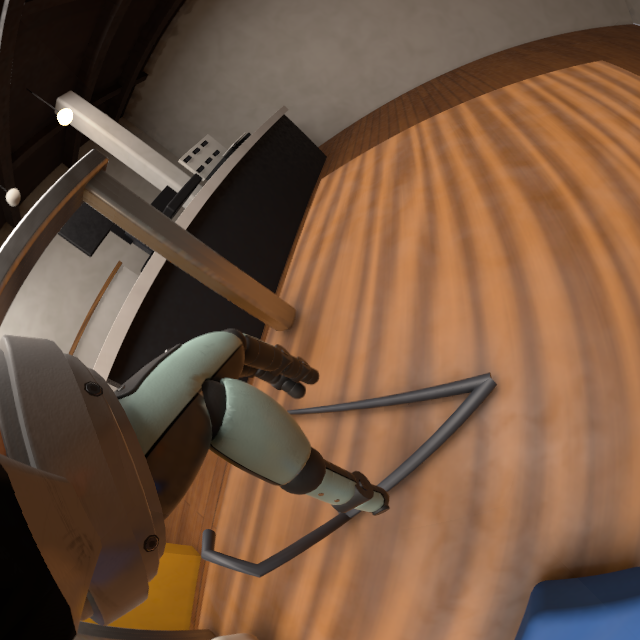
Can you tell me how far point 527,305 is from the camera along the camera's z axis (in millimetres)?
176

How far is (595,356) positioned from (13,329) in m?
5.244

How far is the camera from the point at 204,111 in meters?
3.982

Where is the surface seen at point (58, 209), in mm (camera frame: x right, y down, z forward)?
(-258, -109, 166)

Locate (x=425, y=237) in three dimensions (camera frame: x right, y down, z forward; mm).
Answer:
(123, -96, 294)

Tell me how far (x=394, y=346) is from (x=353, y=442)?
97 millimetres

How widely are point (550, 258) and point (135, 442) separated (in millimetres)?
279

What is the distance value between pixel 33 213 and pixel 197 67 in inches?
226.50

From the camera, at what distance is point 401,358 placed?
241 mm

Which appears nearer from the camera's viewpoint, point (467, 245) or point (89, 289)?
point (467, 245)

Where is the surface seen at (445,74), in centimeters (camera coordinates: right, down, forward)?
(194.5, -380.6, 270.5)

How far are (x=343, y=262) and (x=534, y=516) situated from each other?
1.190 feet

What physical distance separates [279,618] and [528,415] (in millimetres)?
296

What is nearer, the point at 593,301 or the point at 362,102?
the point at 593,301

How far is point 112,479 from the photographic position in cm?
2.7

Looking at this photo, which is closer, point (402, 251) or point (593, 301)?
point (593, 301)

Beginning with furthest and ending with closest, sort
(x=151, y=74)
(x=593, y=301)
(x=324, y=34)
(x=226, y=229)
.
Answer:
(x=151, y=74)
(x=324, y=34)
(x=226, y=229)
(x=593, y=301)

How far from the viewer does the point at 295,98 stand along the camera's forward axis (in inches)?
145.46

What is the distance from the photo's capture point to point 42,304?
105.80 inches

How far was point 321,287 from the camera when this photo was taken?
0.390 metres

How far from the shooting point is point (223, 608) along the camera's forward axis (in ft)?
0.625

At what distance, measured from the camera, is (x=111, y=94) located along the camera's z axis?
2.607m

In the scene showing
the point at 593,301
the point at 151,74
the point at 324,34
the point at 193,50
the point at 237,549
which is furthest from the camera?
the point at 151,74
